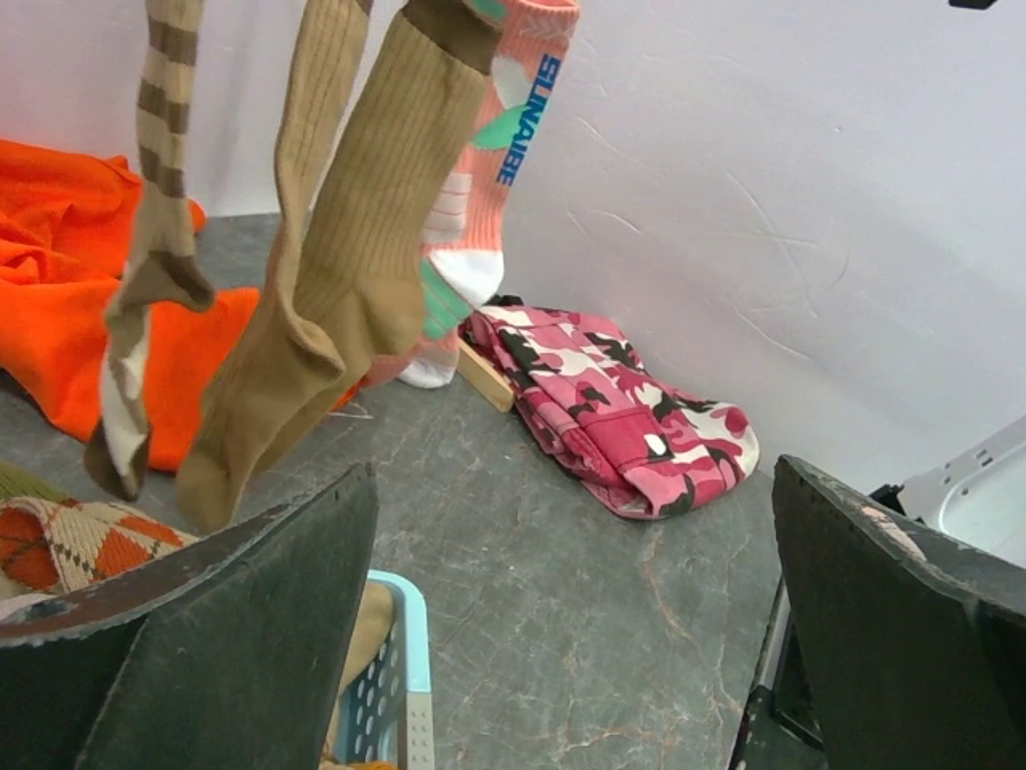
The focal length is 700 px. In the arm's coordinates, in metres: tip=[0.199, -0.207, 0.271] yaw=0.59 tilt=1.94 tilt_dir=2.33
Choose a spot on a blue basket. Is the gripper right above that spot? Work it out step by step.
Blue basket: at (388, 698)
Going straight down, the gripper lands: below the picture
Offset right in the picture ≈ -0.005 m
Offset up in the picture ≈ 0.085 m
Picture right, in the arm's axes = (cos(yaw), sin(yaw)) = (cos(0.59), sin(0.59)) = (0.831, 0.556)
Picture up, in the arm's axes = (-sin(yaw), cos(yaw)) = (-0.556, 0.831)
Move = offset right × picture right + offset up × picture up = -0.005 × (0.831, 0.556) + 0.085 × (-0.556, 0.831) = (-0.051, 0.068) m
New position = tip + move = (0.199, -0.207) + (-0.051, 0.068) = (0.148, -0.139) m
Length of the move = √((-0.051)² + 0.068²) = 0.085 m
Lined up (within 0.02 m)? 0.085 ≥ 0.02, so no
